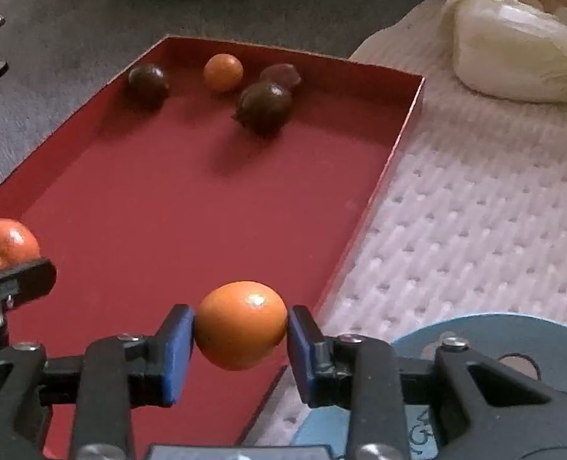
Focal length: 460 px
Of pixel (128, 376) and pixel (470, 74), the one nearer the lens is pixel (128, 376).
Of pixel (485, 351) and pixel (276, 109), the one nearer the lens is pixel (485, 351).
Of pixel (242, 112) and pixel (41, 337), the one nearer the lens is pixel (41, 337).
